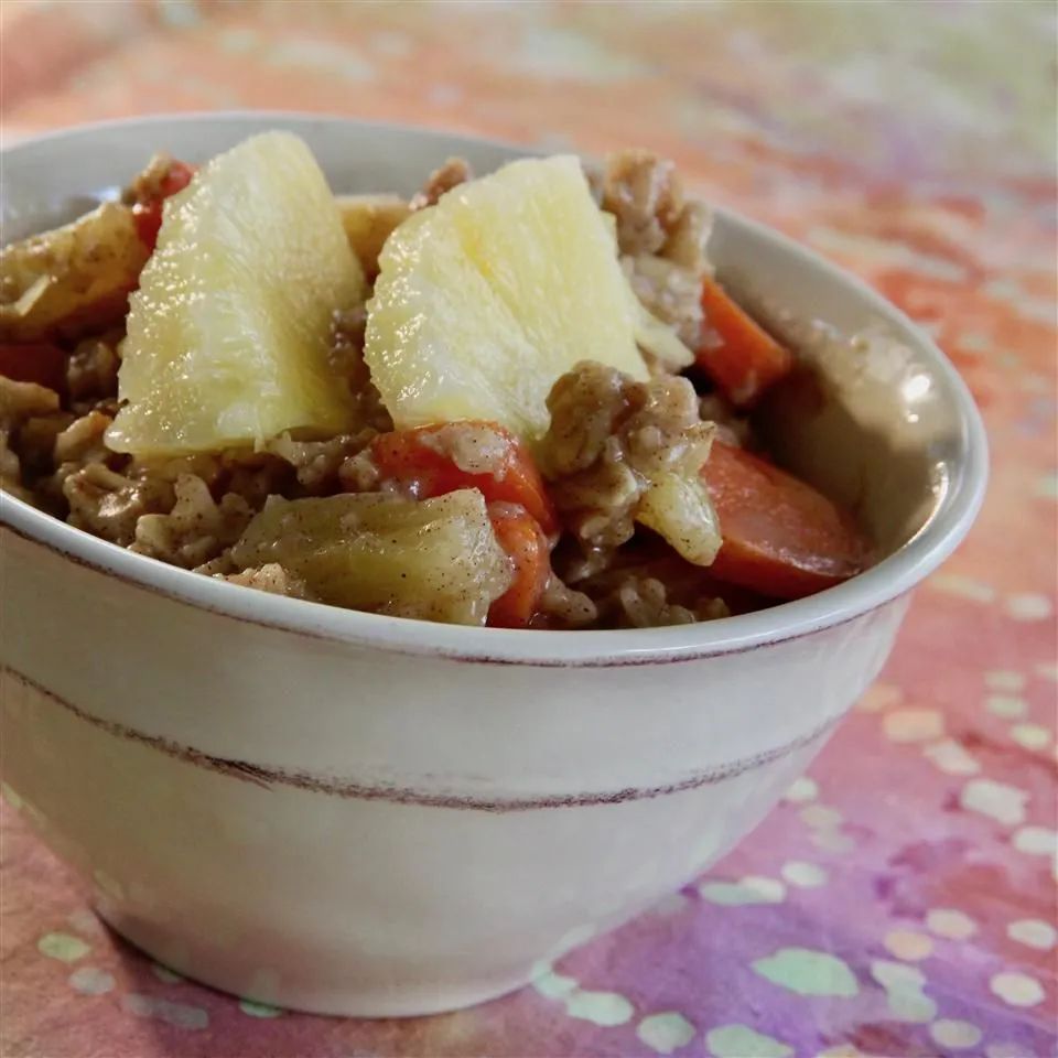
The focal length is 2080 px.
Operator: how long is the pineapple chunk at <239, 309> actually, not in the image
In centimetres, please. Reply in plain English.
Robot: Lengthwise, the pineapple chunk at <239, 309> comes in at around 4.1 centimeters.
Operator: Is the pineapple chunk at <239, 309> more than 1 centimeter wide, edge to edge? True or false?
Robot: True
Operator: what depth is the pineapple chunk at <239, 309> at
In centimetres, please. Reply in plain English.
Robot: Along the camera's viewing axis, the pineapple chunk at <239, 309> is 25.7 centimeters out.
